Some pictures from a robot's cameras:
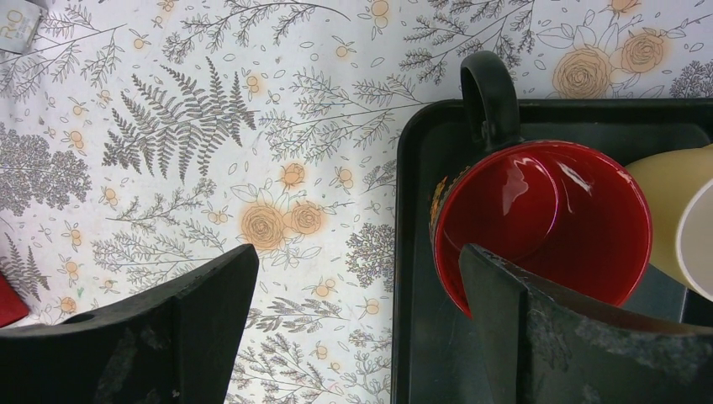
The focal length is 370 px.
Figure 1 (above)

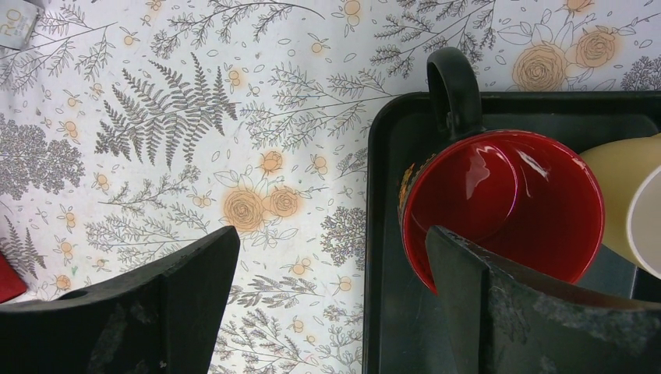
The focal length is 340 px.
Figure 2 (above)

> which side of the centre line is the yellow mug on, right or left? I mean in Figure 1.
right
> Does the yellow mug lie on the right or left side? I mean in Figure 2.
right
